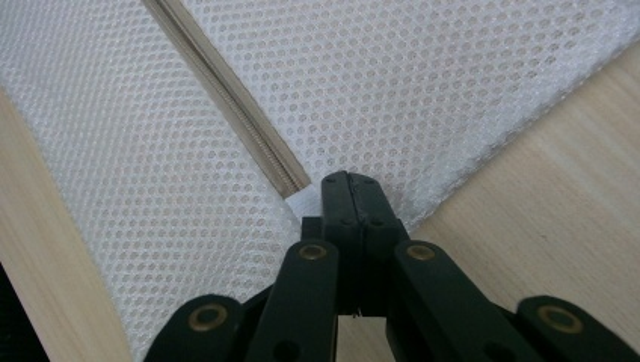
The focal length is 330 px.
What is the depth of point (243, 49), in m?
0.13
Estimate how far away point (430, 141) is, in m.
0.11
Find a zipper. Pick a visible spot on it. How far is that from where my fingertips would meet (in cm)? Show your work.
Where the fingertips would meet: pixel (345, 199), depth ≈ 11.2 cm
Zipper: pixel (227, 97), depth ≈ 12.5 cm
Ahead = object depth − fingertip depth = 12.5 − 11.2 = 1.3 cm
Right of the fingertips ≈ -4.4 cm
Down from the fingertips ≈ -3.8 cm
Straight-line distance = √(ahead² + right² + down²) = √(1.3² + (-4.4)² + (-3.8)²) = 6.0 cm
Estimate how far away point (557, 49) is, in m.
0.10
